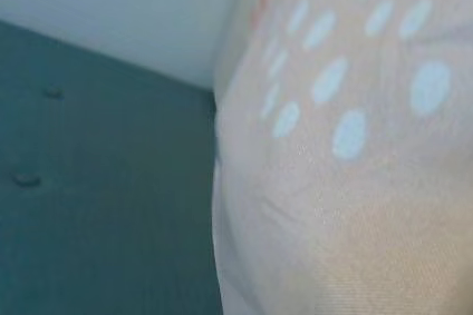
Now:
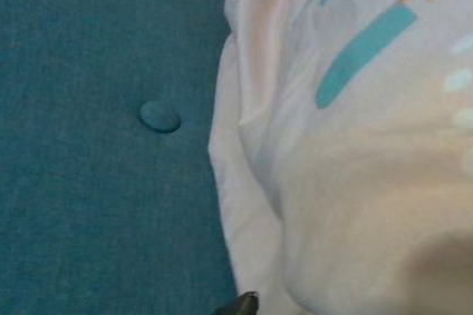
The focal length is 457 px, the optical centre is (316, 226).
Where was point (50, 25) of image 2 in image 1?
out of view
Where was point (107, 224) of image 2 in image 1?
out of view
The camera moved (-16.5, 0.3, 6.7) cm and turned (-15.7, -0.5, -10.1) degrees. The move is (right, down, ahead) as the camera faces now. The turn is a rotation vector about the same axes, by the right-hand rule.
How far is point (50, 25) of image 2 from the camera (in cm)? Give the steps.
In image 1: out of view, so can't triangulate
Depth ≈ 25.1 cm
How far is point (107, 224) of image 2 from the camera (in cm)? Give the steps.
In image 1: out of view, so can't triangulate
Depth ≈ 20.4 cm
